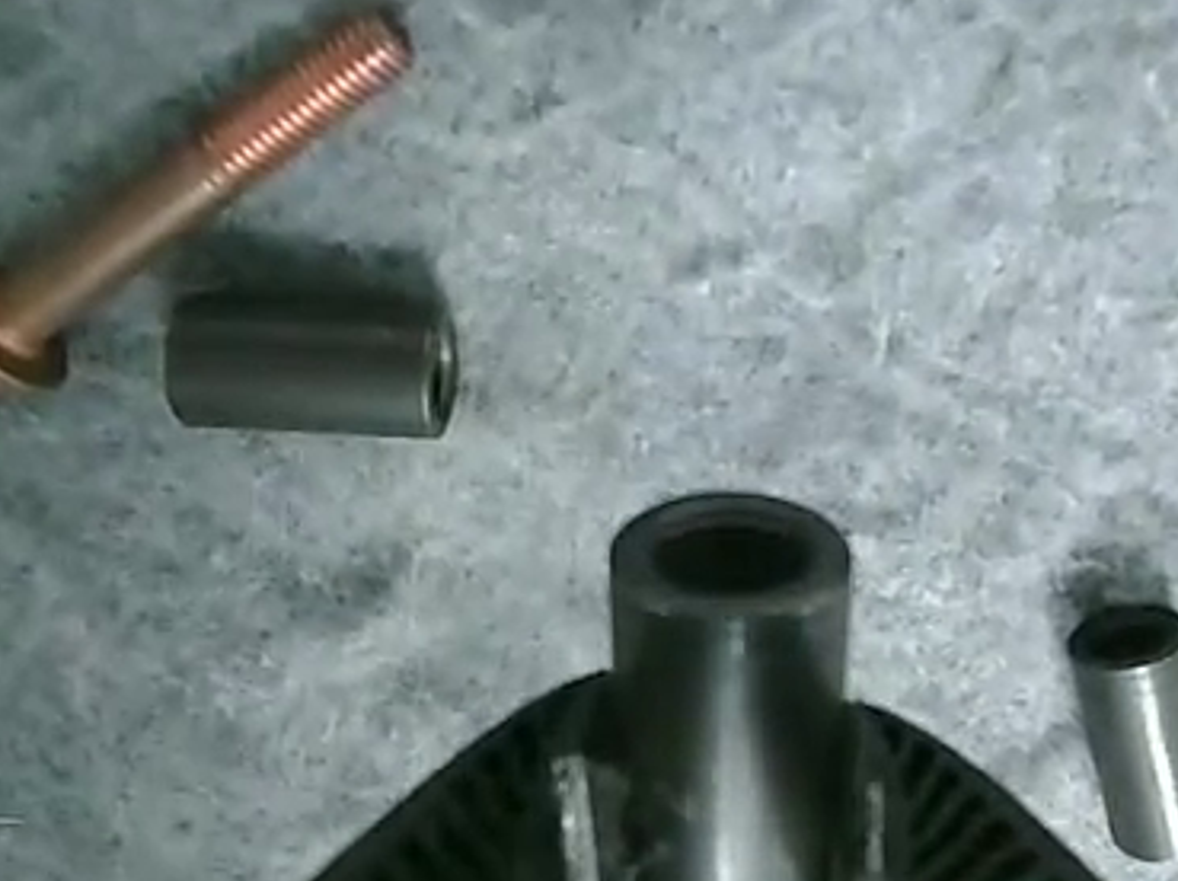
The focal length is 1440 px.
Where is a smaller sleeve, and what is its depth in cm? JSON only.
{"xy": [1147, 726], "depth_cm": 20.1}
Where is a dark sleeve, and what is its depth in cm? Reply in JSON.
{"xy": [726, 659], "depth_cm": 10.7}
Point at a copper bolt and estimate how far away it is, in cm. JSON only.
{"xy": [161, 212], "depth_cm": 18.4}
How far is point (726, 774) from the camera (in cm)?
11.1
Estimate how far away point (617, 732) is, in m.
0.115
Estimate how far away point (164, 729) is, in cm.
21.5
